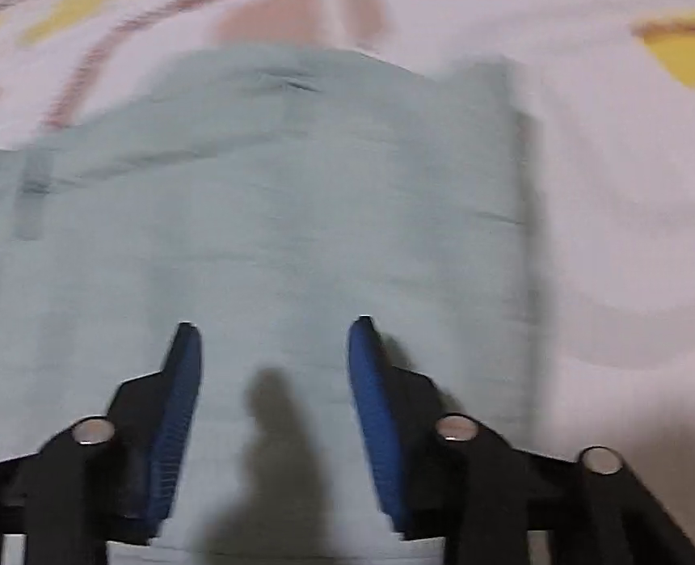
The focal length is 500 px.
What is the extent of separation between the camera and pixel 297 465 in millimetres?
141

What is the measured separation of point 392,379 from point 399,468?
2.2cm

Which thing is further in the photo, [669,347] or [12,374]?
[12,374]

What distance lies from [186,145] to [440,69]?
0.144m

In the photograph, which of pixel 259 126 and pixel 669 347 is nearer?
pixel 669 347

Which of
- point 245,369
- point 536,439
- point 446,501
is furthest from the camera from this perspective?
point 245,369

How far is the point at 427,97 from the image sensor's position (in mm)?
218

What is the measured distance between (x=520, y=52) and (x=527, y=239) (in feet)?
0.450

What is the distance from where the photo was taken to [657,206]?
6.99 inches

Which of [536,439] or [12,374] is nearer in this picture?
[536,439]

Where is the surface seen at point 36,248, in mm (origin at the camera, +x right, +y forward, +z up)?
(-153, 211, 13)

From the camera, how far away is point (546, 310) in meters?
0.167

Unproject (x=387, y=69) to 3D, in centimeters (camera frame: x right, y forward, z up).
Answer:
(2.2, 23.1, 10.5)

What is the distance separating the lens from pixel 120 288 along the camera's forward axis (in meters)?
0.192

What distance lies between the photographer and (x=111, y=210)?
0.216 meters

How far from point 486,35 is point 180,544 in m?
0.294

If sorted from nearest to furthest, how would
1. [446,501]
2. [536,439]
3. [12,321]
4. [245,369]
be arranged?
1. [446,501]
2. [536,439]
3. [245,369]
4. [12,321]

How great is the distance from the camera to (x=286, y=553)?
4.91 inches

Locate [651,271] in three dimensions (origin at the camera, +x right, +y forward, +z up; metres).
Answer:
(0.117, 0.164, 0.000)

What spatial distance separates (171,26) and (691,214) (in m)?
0.399

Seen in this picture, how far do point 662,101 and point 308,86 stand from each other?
0.188m

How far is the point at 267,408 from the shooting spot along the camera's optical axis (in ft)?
0.508

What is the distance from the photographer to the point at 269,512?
0.133 meters
